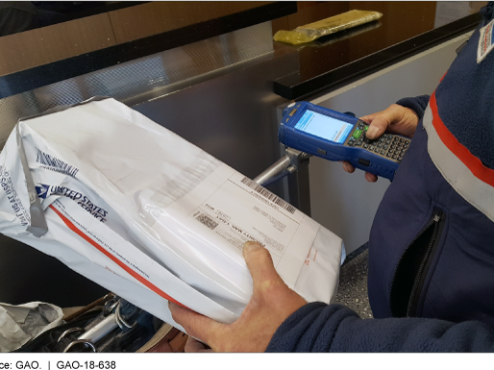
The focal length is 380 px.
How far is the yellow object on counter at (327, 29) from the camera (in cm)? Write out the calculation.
Opposite edges: (275, 41), (380, 12)
Physical size ≈ 30.0 cm
Apparent size = √((380 - 275)² + (41 - 12)²) = 109 px
Distance from the camera = focal length · physical size / apparent size = 380 · 30.0 / 109 = 104.6 cm
